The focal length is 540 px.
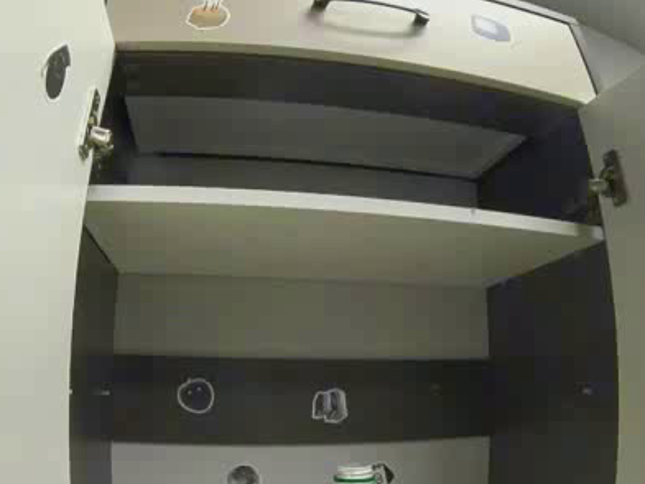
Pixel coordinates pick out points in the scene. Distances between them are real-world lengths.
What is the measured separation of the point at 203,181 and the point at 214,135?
83 millimetres

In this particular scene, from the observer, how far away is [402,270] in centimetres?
62.1

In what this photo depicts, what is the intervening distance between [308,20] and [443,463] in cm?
61.2

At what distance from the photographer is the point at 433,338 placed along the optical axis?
0.673m

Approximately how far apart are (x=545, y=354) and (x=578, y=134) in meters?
0.283

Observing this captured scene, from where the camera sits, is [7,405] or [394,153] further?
[394,153]

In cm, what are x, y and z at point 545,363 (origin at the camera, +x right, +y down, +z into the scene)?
(25.8, 14.9, 55.1)

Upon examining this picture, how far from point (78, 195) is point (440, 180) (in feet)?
1.720

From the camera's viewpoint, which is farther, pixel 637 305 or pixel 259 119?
pixel 259 119

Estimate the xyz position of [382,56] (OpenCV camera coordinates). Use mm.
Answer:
(58, -204, 477)

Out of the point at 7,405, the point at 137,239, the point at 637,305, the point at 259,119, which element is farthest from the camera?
the point at 259,119

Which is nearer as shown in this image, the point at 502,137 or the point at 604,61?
the point at 502,137

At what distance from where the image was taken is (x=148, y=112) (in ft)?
1.855

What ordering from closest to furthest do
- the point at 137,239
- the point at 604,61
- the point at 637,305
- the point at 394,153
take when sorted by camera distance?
the point at 637,305 → the point at 137,239 → the point at 394,153 → the point at 604,61

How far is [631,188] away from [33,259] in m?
0.486

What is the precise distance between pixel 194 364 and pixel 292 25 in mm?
439

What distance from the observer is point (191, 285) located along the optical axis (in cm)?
63.1

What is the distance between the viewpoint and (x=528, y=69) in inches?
20.06

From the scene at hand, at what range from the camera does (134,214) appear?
1.430 ft

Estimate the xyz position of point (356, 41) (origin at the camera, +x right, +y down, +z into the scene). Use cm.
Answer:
(3.4, -22.1, 47.7)

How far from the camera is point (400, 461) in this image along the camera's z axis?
60.7 cm

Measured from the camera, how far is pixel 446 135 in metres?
0.630

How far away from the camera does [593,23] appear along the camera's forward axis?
71.31 inches
